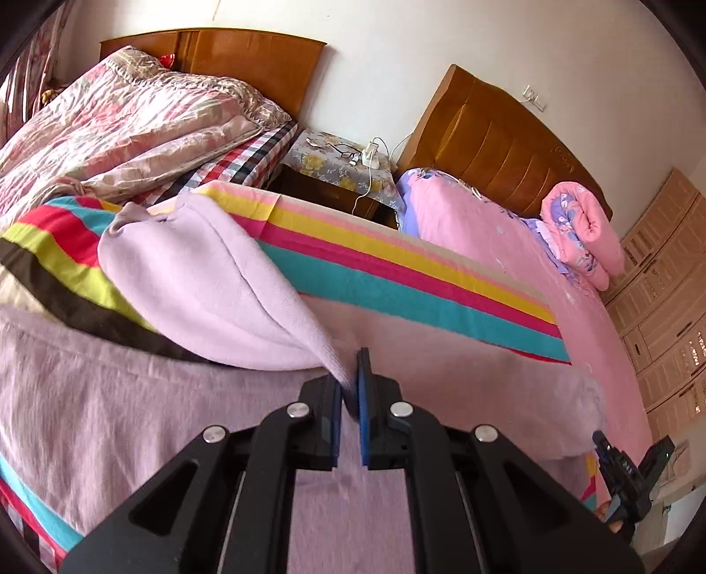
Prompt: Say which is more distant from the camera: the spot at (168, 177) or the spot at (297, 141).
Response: The spot at (297, 141).

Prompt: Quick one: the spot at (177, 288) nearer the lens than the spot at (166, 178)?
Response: Yes.

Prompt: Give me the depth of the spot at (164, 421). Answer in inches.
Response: 6.7 inches.

